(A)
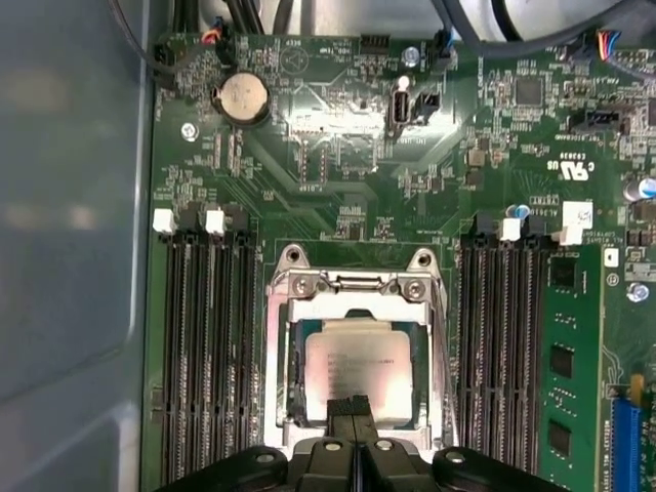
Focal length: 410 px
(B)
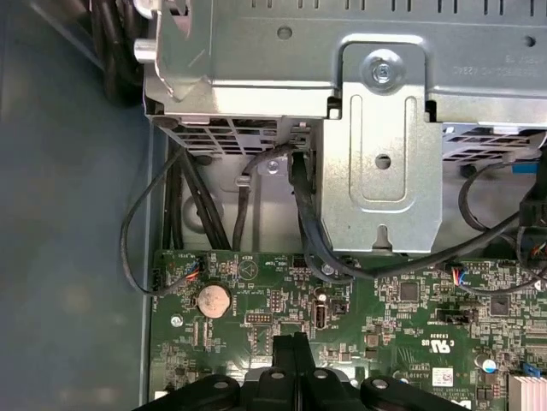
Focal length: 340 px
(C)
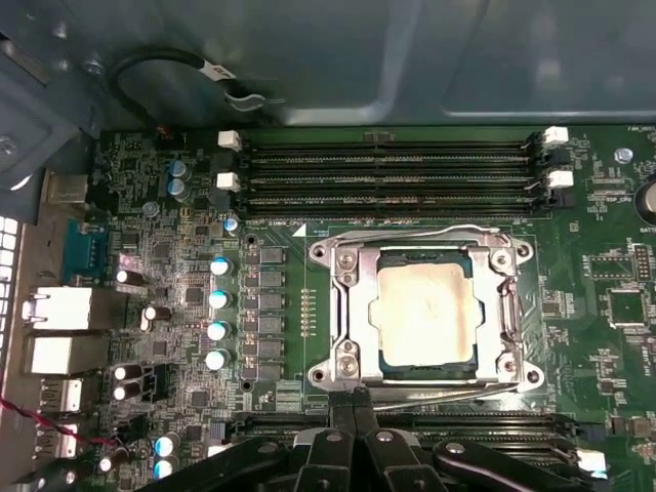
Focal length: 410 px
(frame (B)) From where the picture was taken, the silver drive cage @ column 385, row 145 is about 135 millimeters away.
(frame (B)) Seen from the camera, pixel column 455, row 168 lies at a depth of 233 millimeters.
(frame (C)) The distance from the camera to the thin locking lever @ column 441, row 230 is 187 millimeters.
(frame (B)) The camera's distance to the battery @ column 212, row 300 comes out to 208 millimeters.
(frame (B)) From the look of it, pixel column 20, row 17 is 103 millimeters from the camera.
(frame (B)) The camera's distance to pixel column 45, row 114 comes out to 115 millimeters.
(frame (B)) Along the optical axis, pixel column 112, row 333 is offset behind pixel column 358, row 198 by 34 millimeters.
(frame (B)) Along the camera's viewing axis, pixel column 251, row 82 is 136 millimeters out.
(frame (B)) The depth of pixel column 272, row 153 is 198 millimeters.
